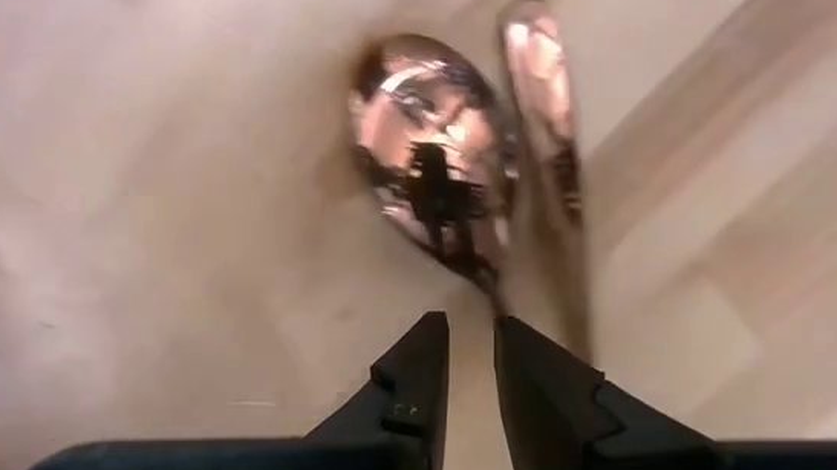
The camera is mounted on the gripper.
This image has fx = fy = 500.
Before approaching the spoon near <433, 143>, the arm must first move 8mm left and 41mm up.
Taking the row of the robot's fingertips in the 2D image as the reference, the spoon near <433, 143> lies above it.
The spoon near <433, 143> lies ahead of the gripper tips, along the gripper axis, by 19mm.
